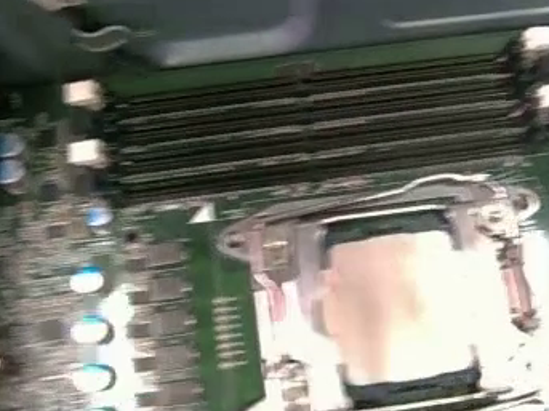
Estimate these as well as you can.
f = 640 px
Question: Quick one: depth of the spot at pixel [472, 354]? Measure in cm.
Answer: 18.4 cm

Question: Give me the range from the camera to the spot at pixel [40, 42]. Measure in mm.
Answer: 198 mm

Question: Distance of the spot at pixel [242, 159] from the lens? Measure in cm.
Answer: 20.9 cm

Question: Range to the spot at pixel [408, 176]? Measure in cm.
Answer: 20.5 cm

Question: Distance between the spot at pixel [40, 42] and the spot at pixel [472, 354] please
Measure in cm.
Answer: 16.1 cm

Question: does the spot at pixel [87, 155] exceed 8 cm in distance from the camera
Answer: yes

